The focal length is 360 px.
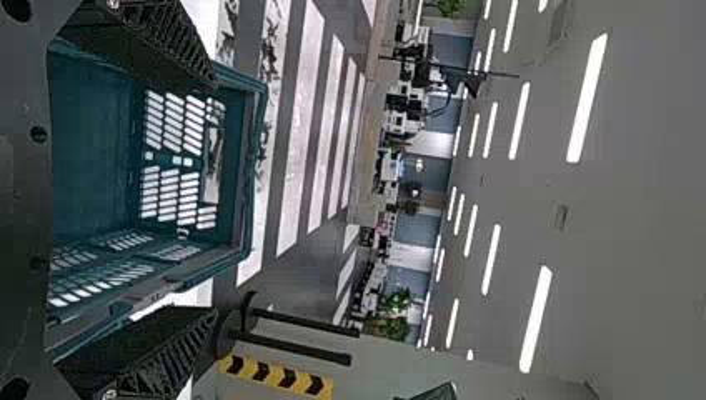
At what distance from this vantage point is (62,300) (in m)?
0.260

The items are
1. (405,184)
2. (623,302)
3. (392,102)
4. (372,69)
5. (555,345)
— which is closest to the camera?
(623,302)

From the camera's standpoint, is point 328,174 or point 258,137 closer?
point 258,137

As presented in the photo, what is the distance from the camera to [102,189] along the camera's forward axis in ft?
1.324

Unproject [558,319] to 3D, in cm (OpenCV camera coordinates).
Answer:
(198.9, 117.2, 347.1)

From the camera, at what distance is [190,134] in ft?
1.423

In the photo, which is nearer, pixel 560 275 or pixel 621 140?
pixel 621 140

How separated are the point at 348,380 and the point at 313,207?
7.110ft

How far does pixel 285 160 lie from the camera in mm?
3071

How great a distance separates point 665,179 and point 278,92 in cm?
271.7

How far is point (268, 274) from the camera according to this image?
3153mm

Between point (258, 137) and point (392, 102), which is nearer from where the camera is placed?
point (258, 137)

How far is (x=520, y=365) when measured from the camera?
4.193 metres

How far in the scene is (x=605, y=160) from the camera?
10.296ft

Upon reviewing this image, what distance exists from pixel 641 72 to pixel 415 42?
6.214 meters

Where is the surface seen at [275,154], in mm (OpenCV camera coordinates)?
(-608, -346, 2831)

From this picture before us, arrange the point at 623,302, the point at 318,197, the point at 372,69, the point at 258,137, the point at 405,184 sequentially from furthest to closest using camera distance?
the point at 405,184 > the point at 372,69 > the point at 318,197 > the point at 623,302 > the point at 258,137

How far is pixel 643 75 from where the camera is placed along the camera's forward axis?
279.3cm

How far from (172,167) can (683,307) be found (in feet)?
8.907

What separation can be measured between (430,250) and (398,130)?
6.748 meters

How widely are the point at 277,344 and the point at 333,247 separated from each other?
3.557 meters

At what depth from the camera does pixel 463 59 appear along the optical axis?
532.93 inches

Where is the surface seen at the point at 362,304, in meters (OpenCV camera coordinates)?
(0.243, 2.880, 9.823)
